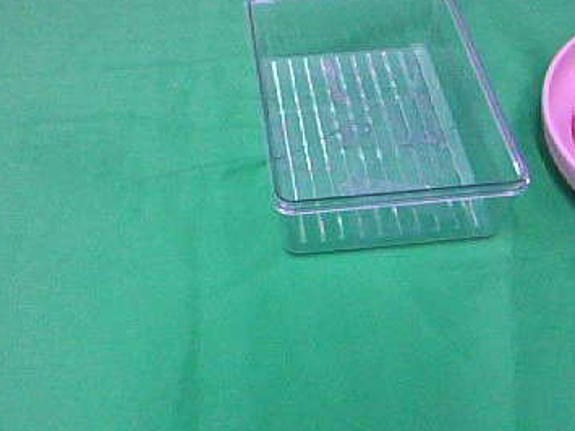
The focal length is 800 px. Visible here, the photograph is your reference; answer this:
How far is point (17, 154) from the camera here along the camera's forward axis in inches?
19.61

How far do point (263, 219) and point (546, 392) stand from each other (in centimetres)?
17.8

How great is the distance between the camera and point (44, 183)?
482 millimetres

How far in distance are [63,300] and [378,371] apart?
17.1 cm

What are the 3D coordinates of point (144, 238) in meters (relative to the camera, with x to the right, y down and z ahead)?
(-0.082, 0.013, 0.455)

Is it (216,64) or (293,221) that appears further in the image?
(216,64)

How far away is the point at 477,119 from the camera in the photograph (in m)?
0.48

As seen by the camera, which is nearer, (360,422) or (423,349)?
(360,422)

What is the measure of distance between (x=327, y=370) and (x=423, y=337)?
5.3cm

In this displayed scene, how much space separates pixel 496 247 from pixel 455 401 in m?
0.10

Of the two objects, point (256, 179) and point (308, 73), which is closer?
point (256, 179)

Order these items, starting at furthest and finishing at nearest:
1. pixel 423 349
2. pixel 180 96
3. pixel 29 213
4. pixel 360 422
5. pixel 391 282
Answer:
pixel 180 96 → pixel 29 213 → pixel 391 282 → pixel 423 349 → pixel 360 422

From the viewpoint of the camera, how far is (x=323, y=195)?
47.4 centimetres

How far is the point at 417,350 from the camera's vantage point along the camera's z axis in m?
0.41

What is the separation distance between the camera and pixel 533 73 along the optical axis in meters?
0.55

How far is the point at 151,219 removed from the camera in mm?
464

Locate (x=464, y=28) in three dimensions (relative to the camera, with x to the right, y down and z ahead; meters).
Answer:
(0.108, -0.115, 0.496)

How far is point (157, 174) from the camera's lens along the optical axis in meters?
0.49

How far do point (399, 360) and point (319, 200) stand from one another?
0.09 m

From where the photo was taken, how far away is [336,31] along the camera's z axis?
1.805ft

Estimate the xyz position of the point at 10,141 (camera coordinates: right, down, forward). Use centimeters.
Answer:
(-17.6, -4.7, 50.5)

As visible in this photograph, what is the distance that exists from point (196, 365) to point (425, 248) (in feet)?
0.47

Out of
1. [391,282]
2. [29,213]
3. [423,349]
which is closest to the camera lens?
[423,349]
